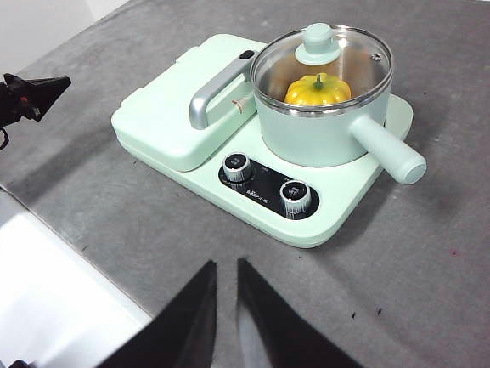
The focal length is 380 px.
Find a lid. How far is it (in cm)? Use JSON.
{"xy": [347, 53], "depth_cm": 46.2}
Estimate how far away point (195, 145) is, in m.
0.480
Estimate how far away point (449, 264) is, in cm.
40.7
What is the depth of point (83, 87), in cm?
78.5
